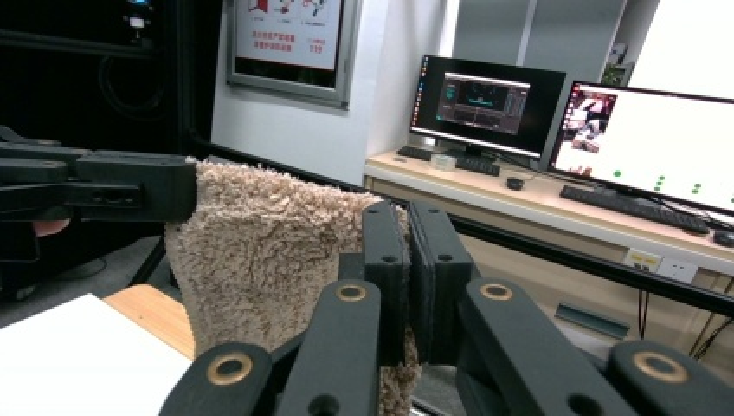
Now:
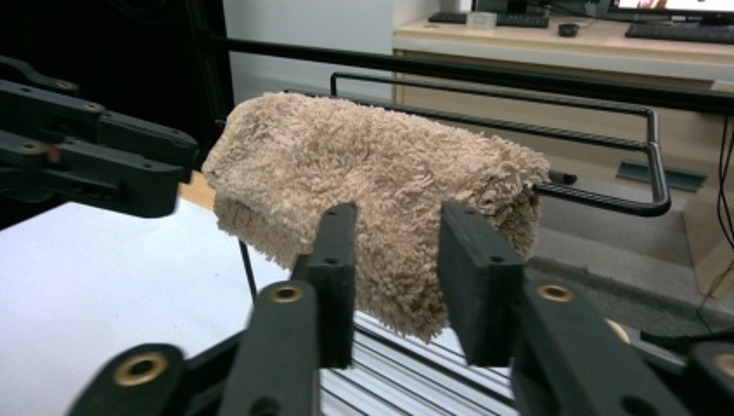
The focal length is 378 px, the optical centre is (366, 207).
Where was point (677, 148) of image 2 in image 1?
[604, 298]
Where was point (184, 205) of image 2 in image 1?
[143, 336]
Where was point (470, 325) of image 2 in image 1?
on the gripper
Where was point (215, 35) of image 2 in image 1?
[200, 138]
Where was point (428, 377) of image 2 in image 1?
out of view
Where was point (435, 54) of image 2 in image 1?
[400, 186]
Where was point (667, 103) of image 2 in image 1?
[592, 270]
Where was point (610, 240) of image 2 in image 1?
hidden
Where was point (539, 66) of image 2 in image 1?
[489, 212]
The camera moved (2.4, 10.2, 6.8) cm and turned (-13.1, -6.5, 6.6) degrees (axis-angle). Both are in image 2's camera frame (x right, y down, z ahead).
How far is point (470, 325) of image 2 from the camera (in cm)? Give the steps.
Match in image 1: it moves with the camera, so can't triangulate
Depth by eye ≈ 8.0 cm
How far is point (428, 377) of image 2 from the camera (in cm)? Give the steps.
Match in image 1: out of view, so can't triangulate
Depth by eye ≈ 35.4 cm
